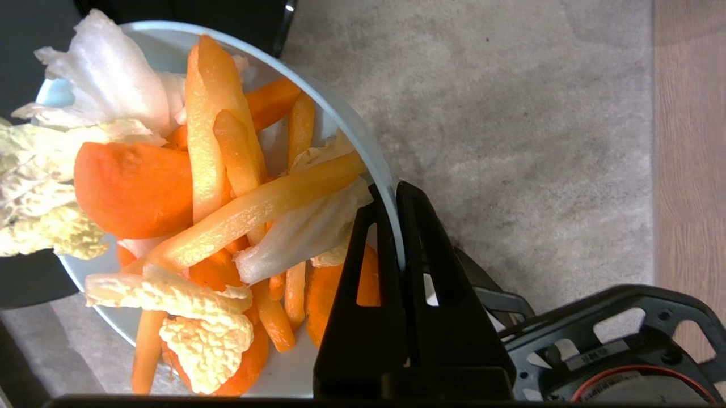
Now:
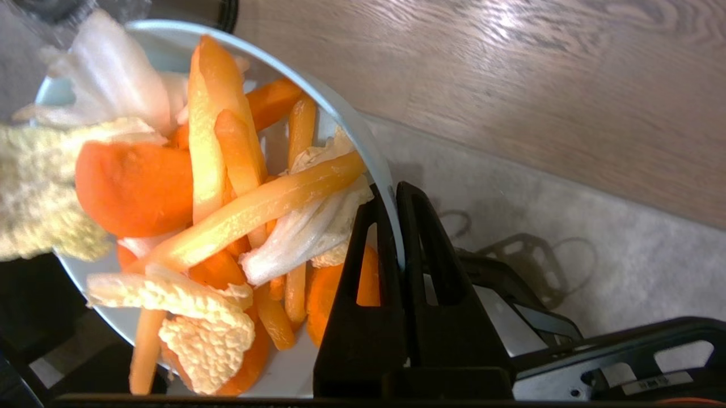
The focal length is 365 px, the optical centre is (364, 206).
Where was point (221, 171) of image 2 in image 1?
moved
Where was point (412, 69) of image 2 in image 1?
[467, 62]
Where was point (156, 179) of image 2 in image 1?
moved
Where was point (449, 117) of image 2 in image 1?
[497, 118]
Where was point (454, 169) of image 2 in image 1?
[492, 172]
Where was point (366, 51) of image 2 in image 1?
[420, 36]
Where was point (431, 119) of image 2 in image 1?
[479, 119]
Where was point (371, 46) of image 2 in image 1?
[427, 31]
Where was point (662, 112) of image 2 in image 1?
[702, 138]
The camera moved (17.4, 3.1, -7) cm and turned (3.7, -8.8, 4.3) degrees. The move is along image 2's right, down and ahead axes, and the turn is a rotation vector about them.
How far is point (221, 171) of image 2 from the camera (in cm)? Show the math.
Match in image 1: it moved, so can't triangulate
Depth by eye ≈ 11.6 cm
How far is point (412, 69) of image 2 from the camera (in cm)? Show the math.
Match in image 1: (467, 62)
Lens distortion: small
With the camera's turn undone = (467, 62) rotated by (-3.7, 8.8, -4.3) degrees = (516, 72)
Disparity in x = 516 − 412 = 104 px
Pixels from centre = 516 − 364 = 152 px
Depth = (focal length × move right − pixels from centre × move ahead) ÷ disparity = (365 × 17.4 − 152 × (-7)) ÷ 104 = (6351 − (-1064)) ÷ 104 = 7415 ÷ 104 = 71.3 cm
